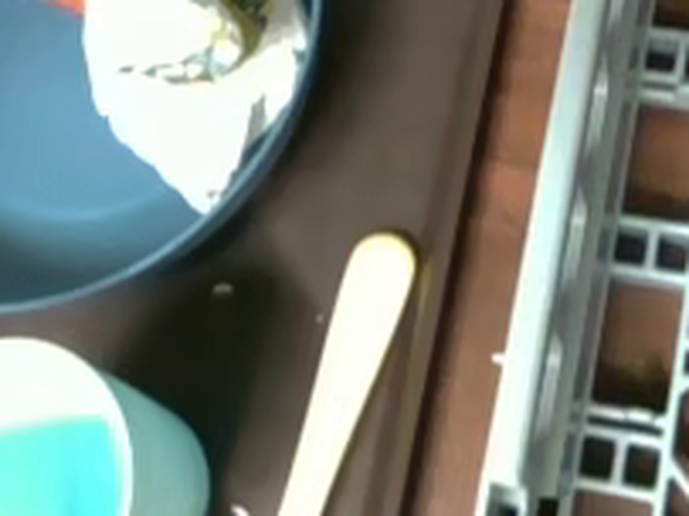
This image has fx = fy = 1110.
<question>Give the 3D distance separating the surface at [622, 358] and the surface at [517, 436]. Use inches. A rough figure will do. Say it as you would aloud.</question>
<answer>four inches</answer>
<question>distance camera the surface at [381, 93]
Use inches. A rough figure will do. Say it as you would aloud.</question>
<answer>sixteen inches</answer>
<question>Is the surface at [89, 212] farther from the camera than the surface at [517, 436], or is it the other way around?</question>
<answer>the surface at [89, 212]</answer>
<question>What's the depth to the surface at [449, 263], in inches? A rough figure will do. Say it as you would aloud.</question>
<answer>fifteen inches</answer>
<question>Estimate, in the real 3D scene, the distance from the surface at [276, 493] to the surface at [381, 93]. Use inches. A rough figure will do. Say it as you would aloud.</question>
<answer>six inches</answer>
